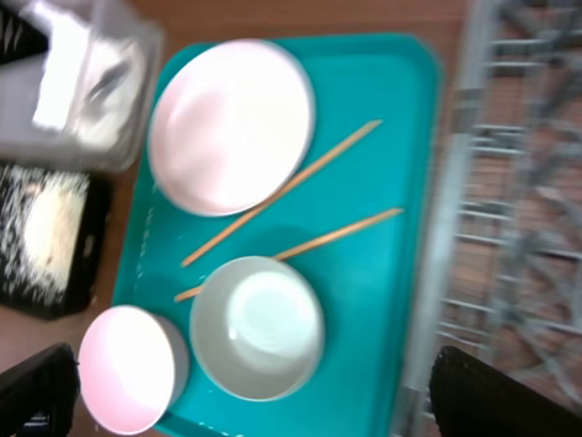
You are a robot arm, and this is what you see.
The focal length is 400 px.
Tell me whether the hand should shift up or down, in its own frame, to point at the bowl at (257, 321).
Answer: down
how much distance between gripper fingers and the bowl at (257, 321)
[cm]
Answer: 29.1 cm
